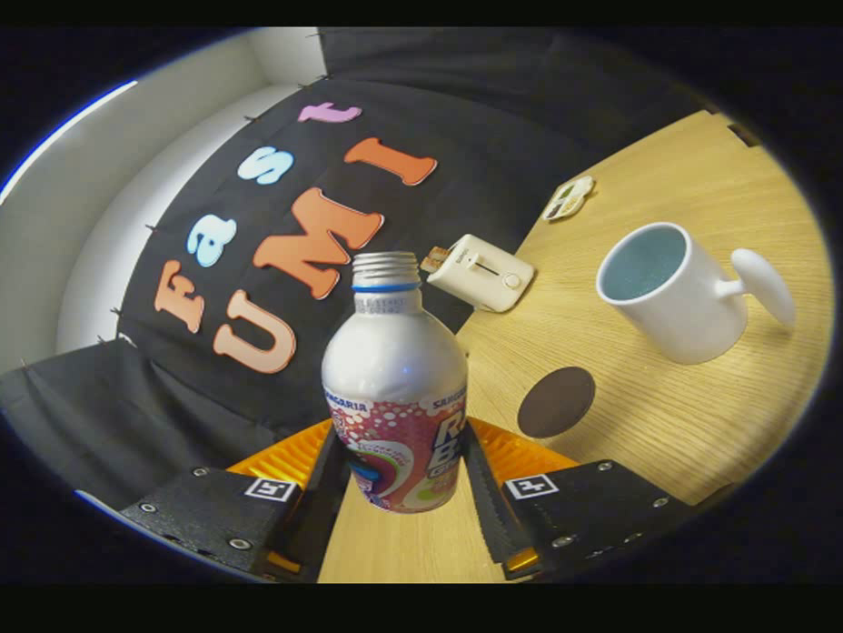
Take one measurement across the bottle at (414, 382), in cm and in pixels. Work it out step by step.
Physical size ≈ 5.5 cm
Opposite edges: (322, 382), (466, 382)
Size in the image = 466 − 322 = 144 px
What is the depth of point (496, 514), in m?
0.063
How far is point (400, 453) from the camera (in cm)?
10.7
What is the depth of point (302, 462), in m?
0.097
